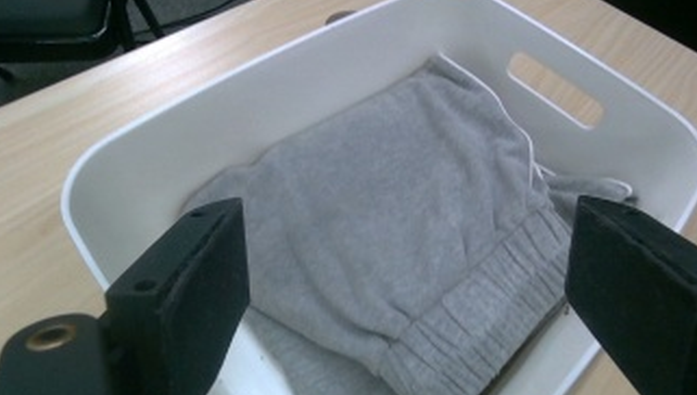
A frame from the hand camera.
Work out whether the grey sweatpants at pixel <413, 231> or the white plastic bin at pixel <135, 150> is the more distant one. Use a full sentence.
For the grey sweatpants at pixel <413, 231> versus the white plastic bin at pixel <135, 150>, the deeper object is the grey sweatpants.

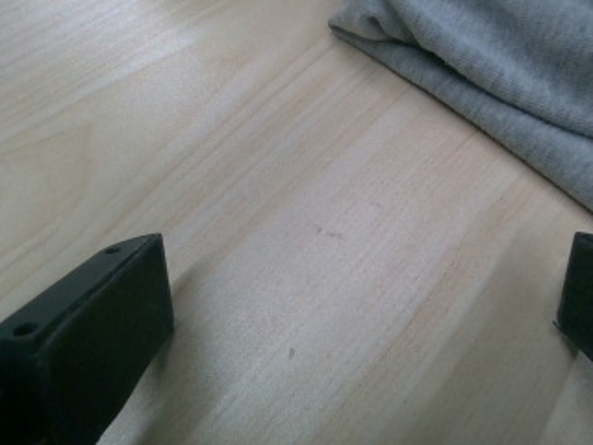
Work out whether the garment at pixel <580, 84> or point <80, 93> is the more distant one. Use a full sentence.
For the garment at pixel <580, 84> versus point <80, 93>, the deeper object is point <80, 93>.

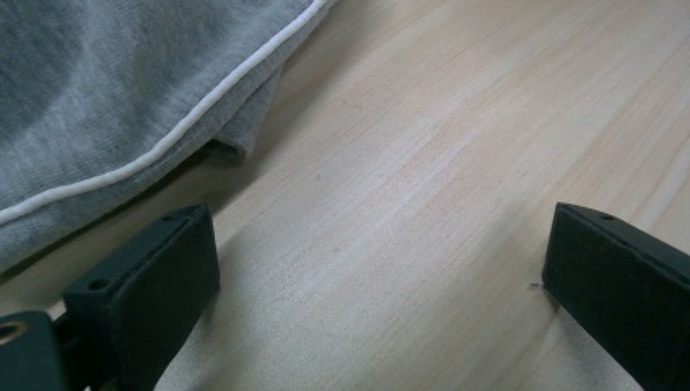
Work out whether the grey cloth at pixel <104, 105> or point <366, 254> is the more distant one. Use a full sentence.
For the grey cloth at pixel <104, 105> versus point <366, 254>, the deeper object is point <366, 254>.

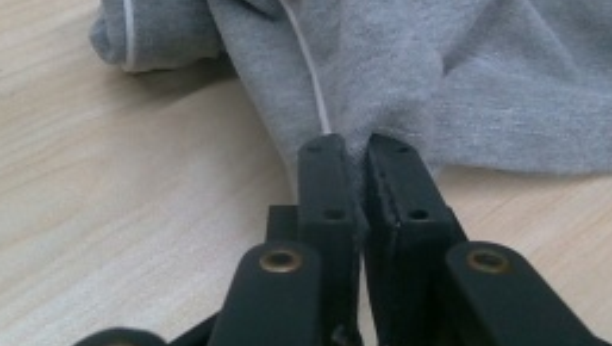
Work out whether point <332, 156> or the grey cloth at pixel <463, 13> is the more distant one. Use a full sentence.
For point <332, 156> versus the grey cloth at pixel <463, 13>, the deeper object is the grey cloth at pixel <463, 13>.

